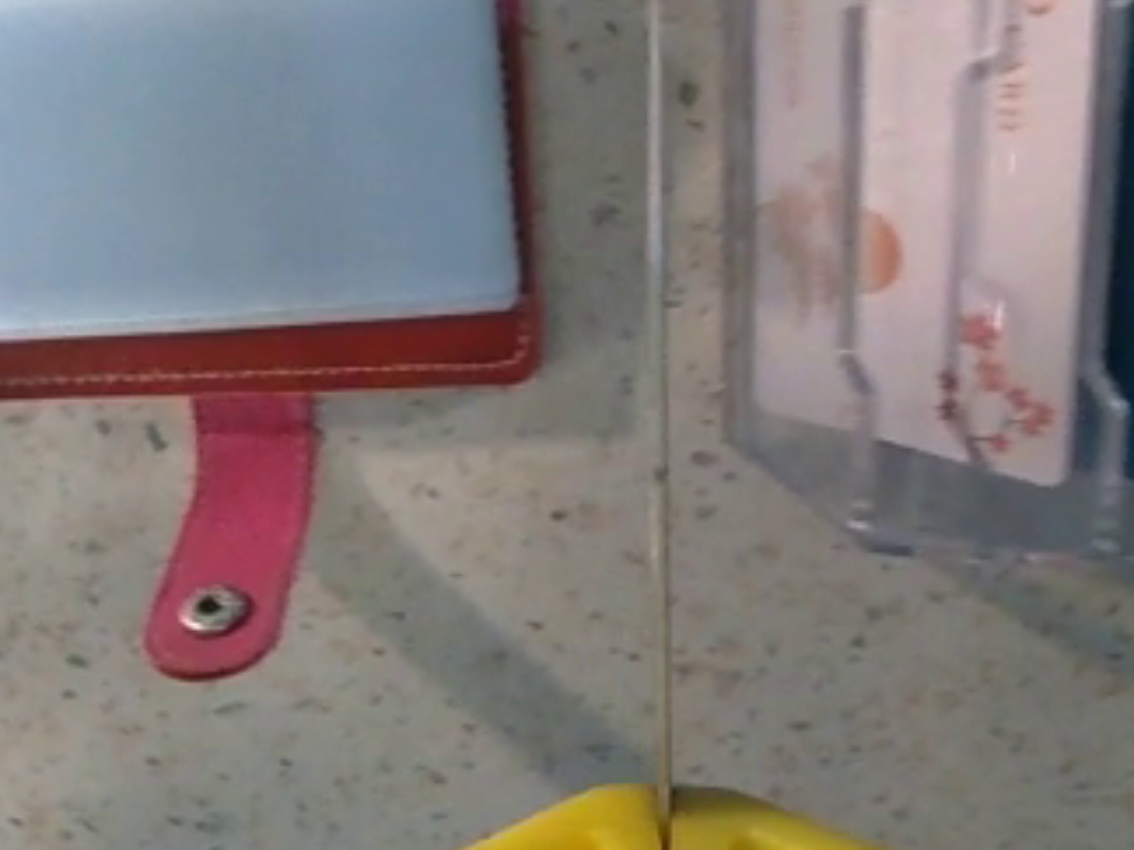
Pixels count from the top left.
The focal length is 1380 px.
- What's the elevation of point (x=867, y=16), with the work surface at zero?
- about 23 mm
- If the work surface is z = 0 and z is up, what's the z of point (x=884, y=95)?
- about 26 mm
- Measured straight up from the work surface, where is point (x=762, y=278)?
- about 0 mm
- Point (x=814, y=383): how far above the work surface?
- about 17 mm
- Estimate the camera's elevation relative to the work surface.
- about 224 mm
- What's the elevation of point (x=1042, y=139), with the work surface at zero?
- about 42 mm
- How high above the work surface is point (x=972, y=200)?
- about 36 mm
